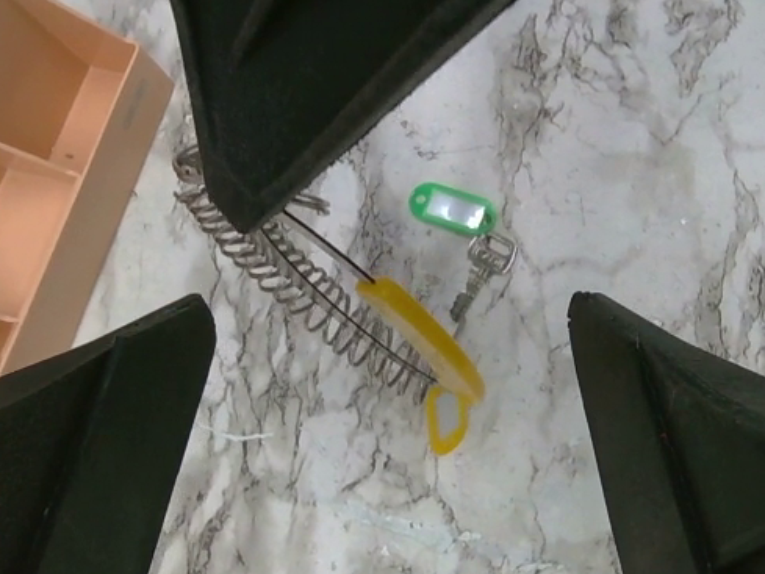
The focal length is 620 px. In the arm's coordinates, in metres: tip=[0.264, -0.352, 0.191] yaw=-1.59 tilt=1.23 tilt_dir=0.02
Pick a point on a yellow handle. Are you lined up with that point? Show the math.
Yellow handle: at (440, 444)
Going straight down, the gripper lands at: (401, 321)
Gap right in the picture ≈ -0.002 m
Gap up in the picture ≈ -0.030 m
Picture right, in the arm's axes = (cos(yaw), sin(yaw)) = (cos(-1.59), sin(-1.59)) = (-0.019, -1.000)
Picture up, in the arm's axes = (-sin(yaw), cos(yaw)) = (1.000, -0.019)
Move = gap right · picture right + gap up · picture up = -0.002 · (-0.019, -1.000) + (-0.030) · (1.000, -0.019) = (-0.030, 0.003) m
Goal = tip + move = (0.264, -0.352) + (-0.030, 0.003) = (0.234, -0.349) m
Length of the move = √((-0.030)² + 0.003²) = 0.030 m
Lined up (within 0.02 m)? 0.030 ≥ 0.02, so no
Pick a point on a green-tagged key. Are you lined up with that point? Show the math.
Green-tagged key: at (448, 207)
Going straight down, the gripper lands at: (401, 321)
Gap right in the picture ≈ 0.004 m
Gap up in the picture ≈ 0.093 m
Picture right, in the arm's axes = (cos(yaw), sin(yaw)) = (cos(-1.59), sin(-1.59)) = (-0.019, -1.000)
Picture up, in the arm's axes = (-sin(yaw), cos(yaw)) = (1.000, -0.019)
Move = gap right · picture right + gap up · picture up = 0.004 · (-0.019, -1.000) + 0.093 · (1.000, -0.019) = (0.093, -0.006) m
Goal = tip + move = (0.264, -0.352) + (0.093, -0.006) = (0.357, -0.358) m
Length of the move = √(0.093² + (-0.006)²) = 0.093 m
Lined up (within 0.02 m)? 0.093 ≥ 0.02, so no
